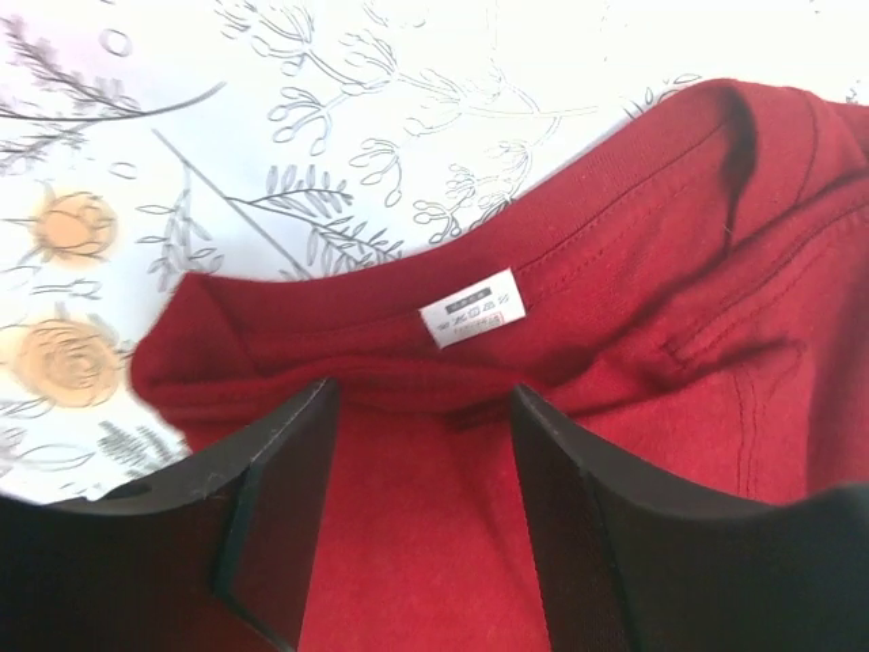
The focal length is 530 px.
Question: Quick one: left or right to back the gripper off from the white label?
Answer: Left.

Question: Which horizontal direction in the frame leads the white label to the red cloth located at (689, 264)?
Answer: Right.

